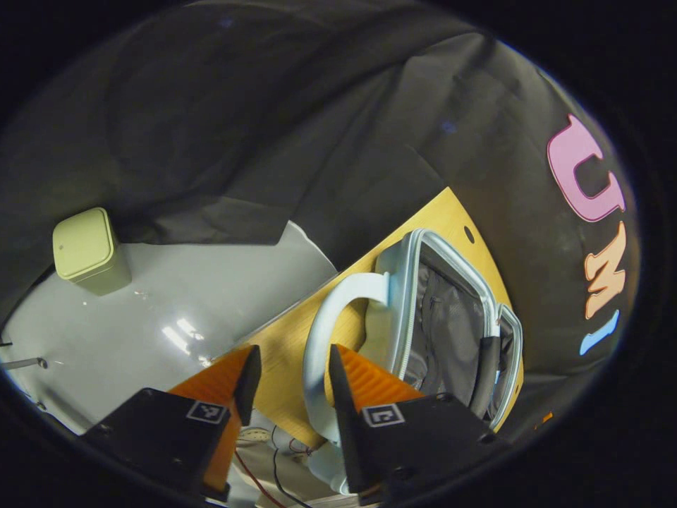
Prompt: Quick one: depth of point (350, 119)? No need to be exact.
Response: Looks like 57 centimetres.

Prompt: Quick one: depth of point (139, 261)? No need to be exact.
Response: Looks like 58 centimetres.

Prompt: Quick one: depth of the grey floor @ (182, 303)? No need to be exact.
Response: Looks like 64 centimetres.

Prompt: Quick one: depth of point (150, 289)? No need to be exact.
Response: Looks like 58 centimetres.

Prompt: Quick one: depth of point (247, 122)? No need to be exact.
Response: Looks like 38 centimetres.

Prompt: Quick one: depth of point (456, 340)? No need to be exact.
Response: Looks like 23 centimetres.

